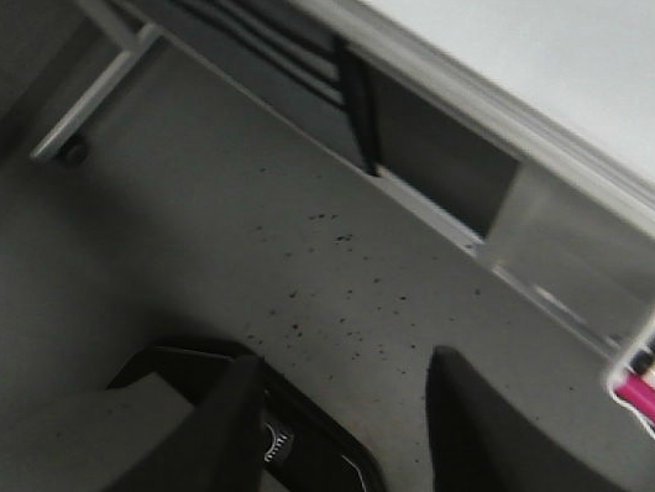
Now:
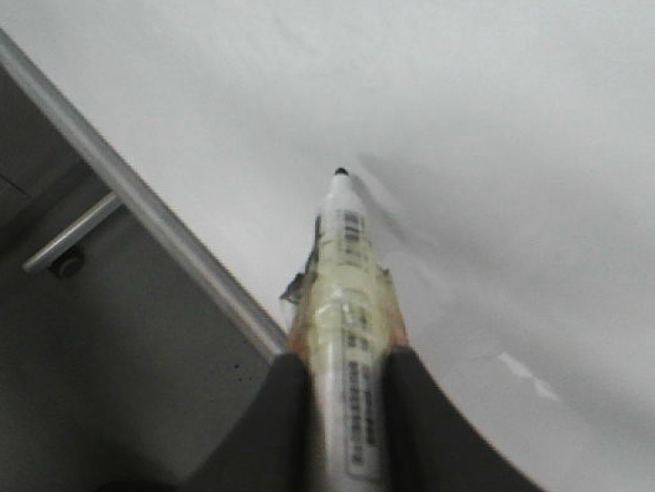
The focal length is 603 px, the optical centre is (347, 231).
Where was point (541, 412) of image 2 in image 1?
out of view
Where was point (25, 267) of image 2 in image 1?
[33, 157]
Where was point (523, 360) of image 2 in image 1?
out of view
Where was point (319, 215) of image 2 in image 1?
out of view
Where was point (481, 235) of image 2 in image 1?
out of view
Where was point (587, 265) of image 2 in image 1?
out of view
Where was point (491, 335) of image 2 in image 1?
out of view
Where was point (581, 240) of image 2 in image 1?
out of view
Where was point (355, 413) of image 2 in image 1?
out of view
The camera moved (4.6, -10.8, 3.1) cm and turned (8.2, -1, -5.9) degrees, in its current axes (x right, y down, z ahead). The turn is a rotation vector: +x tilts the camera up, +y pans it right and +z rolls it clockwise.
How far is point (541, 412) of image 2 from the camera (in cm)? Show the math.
In image 1: out of view, so can't triangulate
Depth by eye ≈ 17.5 cm
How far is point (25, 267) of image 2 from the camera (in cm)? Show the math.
In image 1: (33, 157)
Lens distortion: small
Corrected for the turn = (33, 157) rotated by (-8.2, 1, 5.9) degrees = (54, 213)
Disparity in y = 213 - 267 = -54 px
Pixels from centre = 213 - 231 = -18 px
Depth = (focal length × move down - pixels from centre × move ahead) / disparity = (603 × (-10.8) - (-18) × 3.1) / (-54) = (-6512.4 - (-55.8)) / (-54) = -6456.6 / (-54) = 119.6 cm
